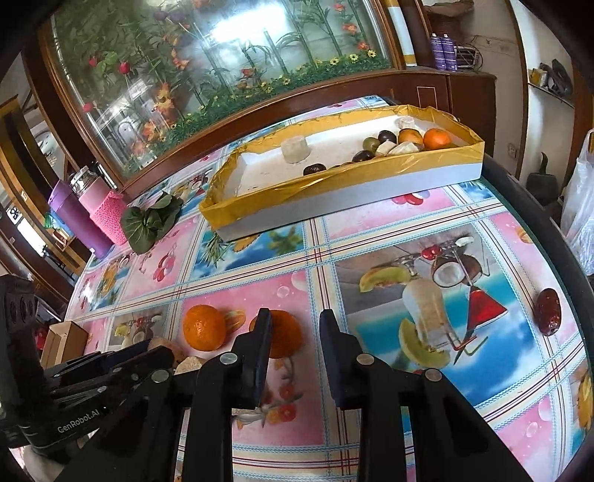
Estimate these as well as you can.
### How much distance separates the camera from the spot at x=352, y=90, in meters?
0.884 m

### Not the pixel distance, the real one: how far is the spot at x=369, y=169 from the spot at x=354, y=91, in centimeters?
106.4 cm

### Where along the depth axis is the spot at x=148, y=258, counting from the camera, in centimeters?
29.3 cm

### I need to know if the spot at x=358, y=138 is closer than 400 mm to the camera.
yes

